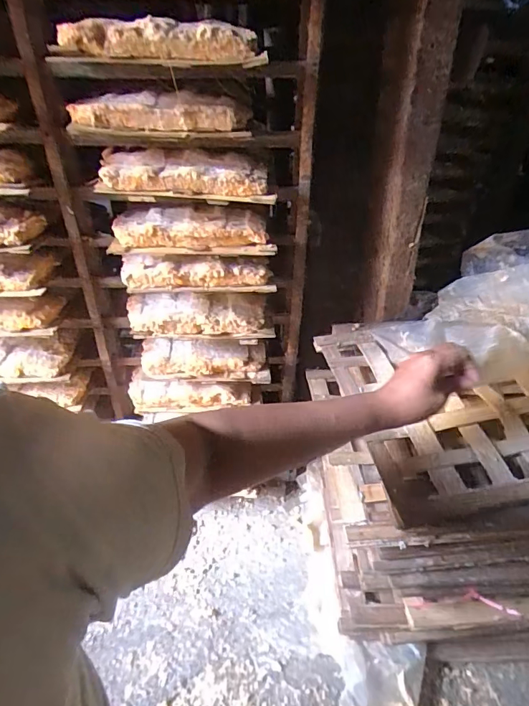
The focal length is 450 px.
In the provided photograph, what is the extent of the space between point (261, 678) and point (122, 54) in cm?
92.3

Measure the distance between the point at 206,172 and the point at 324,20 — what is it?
223mm

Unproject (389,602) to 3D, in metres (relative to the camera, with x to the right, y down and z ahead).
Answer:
(0.207, 0.412, 0.742)

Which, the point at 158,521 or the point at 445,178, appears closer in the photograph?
the point at 158,521

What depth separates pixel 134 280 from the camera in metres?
0.648

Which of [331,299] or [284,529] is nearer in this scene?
[331,299]

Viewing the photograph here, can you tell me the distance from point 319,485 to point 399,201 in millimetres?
597

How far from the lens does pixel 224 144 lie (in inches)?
23.55

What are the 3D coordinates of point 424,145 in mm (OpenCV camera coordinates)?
(235, -304, 657)

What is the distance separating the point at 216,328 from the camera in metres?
0.713

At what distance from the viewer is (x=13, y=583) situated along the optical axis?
0.172 meters

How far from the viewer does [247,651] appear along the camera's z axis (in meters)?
0.790

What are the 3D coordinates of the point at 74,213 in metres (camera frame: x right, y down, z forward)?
(-0.276, -0.203, 0.652)

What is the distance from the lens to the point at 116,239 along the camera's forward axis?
632mm

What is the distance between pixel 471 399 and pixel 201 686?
64.2 cm

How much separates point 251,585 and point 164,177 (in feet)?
2.482

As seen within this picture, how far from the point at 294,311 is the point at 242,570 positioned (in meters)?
0.542

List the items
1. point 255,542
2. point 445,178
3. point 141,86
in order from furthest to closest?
1. point 445,178
2. point 255,542
3. point 141,86

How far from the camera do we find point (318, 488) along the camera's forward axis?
96.9 centimetres

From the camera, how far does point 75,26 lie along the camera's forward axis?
0.457 m

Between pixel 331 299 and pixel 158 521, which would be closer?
pixel 158 521

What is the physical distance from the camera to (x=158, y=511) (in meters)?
0.287

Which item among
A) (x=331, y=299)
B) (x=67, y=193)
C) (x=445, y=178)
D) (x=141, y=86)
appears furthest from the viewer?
(x=445, y=178)
